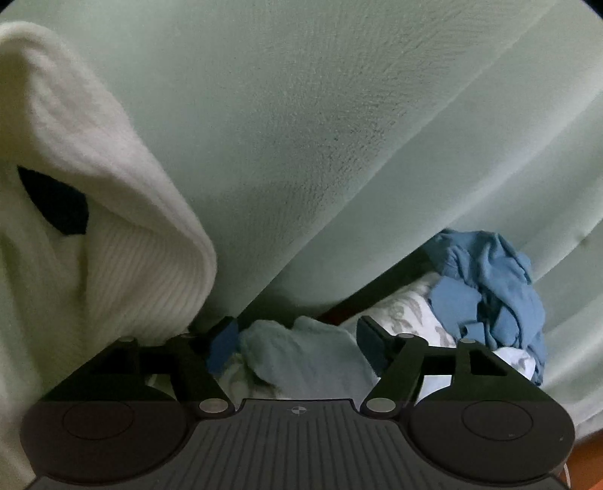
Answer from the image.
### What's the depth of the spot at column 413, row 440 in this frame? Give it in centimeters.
Approx. 4.4 cm.

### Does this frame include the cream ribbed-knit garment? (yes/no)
Yes.

